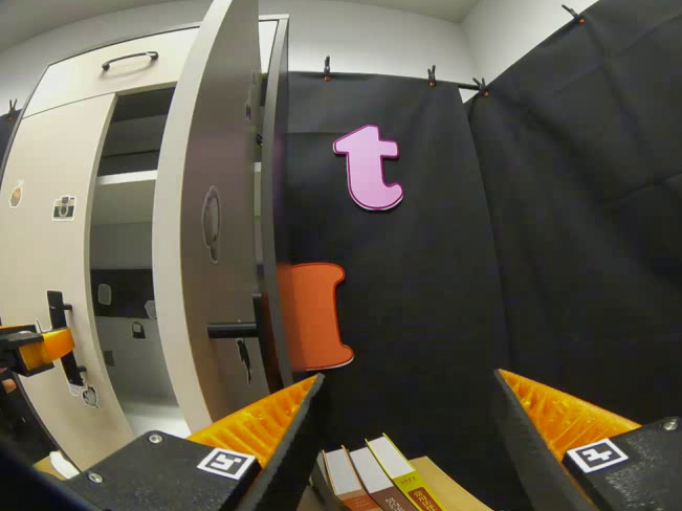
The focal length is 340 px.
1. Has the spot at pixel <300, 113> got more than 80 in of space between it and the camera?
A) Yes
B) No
B
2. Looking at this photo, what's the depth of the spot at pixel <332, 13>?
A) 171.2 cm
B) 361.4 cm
A
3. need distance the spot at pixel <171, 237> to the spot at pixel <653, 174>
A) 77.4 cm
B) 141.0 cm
A
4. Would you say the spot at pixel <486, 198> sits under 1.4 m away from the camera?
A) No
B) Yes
B
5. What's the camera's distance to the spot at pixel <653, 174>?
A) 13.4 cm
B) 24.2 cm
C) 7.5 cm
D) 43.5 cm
D
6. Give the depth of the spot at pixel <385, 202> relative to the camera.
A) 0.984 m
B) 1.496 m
A
